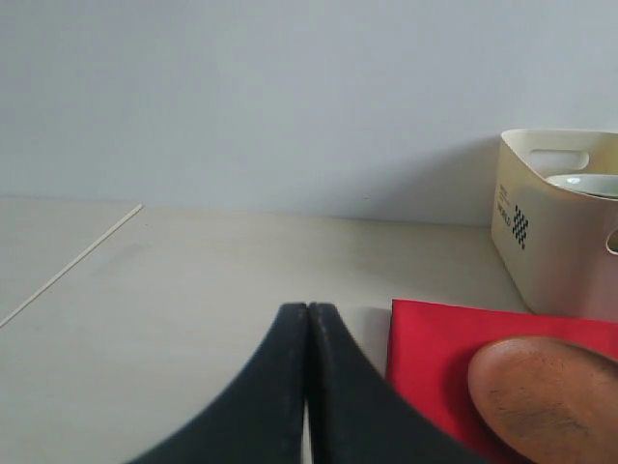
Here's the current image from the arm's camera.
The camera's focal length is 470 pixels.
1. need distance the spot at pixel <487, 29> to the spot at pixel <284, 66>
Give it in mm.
256
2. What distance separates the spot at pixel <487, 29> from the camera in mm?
582
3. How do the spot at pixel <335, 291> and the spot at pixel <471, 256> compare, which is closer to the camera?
spot at pixel <335, 291>
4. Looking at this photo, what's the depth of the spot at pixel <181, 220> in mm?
703
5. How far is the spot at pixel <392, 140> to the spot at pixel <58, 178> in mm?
522
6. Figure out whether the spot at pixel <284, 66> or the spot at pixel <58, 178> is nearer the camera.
spot at pixel <284, 66>
